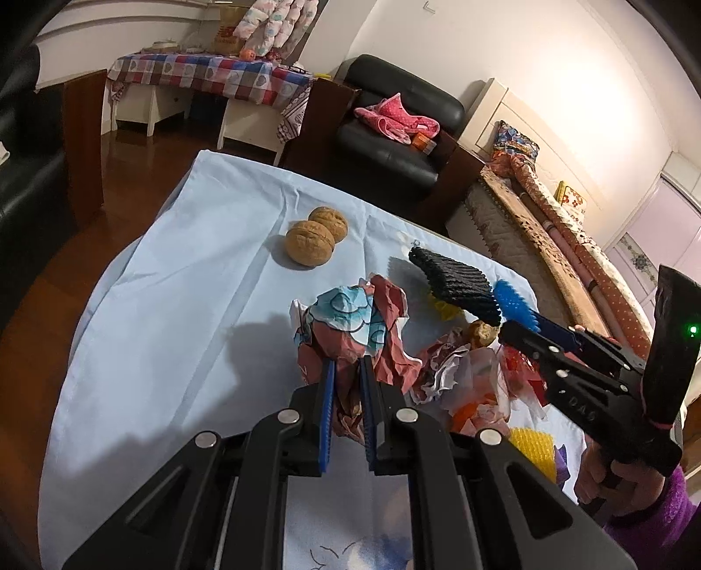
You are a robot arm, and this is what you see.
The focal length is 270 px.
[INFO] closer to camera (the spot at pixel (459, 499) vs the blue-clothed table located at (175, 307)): spot at pixel (459, 499)
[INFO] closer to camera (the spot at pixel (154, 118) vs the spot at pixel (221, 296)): spot at pixel (221, 296)
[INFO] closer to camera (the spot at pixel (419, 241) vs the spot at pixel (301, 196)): spot at pixel (301, 196)
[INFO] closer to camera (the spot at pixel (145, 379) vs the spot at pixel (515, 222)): spot at pixel (145, 379)
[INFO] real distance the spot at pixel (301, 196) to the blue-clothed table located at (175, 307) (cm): 16.3
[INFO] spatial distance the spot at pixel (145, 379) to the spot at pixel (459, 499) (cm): 14.6
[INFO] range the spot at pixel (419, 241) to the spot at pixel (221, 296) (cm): 22.2
